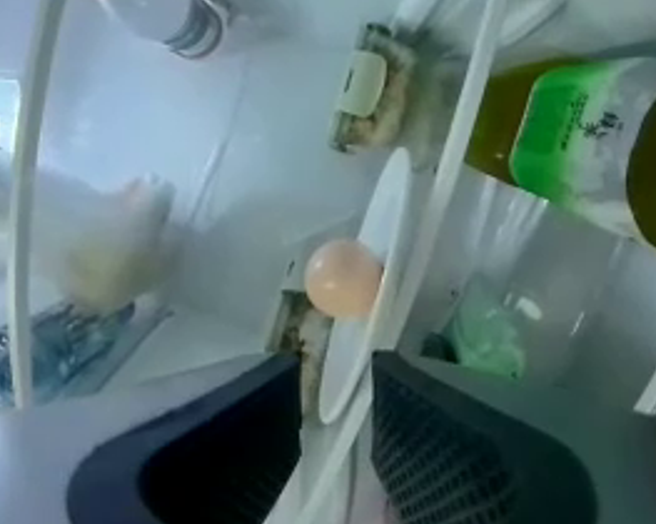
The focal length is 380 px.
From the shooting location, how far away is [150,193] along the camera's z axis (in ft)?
1.126

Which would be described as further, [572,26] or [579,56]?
[579,56]

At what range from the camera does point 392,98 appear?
25.7cm

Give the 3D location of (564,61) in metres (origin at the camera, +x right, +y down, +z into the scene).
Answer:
(0.167, -0.132, 0.210)

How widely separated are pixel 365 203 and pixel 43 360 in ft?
1.148

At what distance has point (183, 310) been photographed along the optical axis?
0.497 m

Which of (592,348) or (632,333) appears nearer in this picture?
(632,333)

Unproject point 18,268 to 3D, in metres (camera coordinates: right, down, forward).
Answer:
(-0.170, 0.011, 0.178)

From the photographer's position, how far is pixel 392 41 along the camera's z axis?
24.8 centimetres

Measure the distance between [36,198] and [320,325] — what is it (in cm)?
27.2

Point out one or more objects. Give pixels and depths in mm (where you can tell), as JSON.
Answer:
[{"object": "plate", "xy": [382, 225]}, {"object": "egg", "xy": [342, 280], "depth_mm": 191}, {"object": "green bottle", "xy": [629, 163], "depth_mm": 132}]

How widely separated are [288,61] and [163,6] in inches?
6.80

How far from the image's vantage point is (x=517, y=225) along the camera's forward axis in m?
0.393

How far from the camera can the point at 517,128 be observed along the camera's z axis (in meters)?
0.225

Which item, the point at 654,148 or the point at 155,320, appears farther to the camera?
the point at 155,320

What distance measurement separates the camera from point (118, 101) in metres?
0.414

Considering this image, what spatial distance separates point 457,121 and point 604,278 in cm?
40.1

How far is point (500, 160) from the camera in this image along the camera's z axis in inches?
10.02
